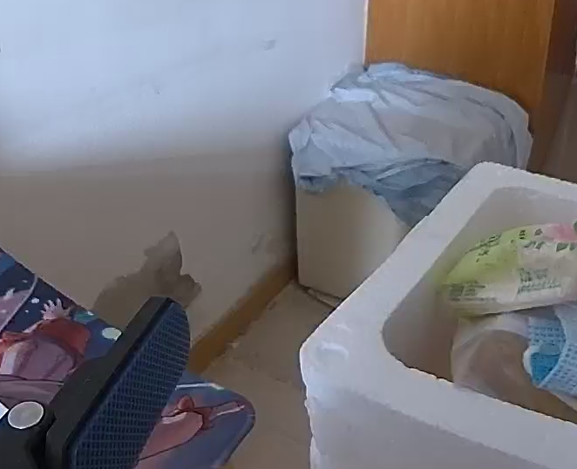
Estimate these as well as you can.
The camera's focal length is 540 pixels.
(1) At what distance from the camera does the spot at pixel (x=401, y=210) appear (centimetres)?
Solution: about 128.6 cm
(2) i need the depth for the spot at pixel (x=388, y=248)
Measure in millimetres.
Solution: about 1380 mm
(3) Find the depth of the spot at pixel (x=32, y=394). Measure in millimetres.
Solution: about 352 mm
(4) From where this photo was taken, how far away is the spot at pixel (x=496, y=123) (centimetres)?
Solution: about 134.6 cm
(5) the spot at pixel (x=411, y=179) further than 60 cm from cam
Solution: yep
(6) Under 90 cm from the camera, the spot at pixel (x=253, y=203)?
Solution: nope
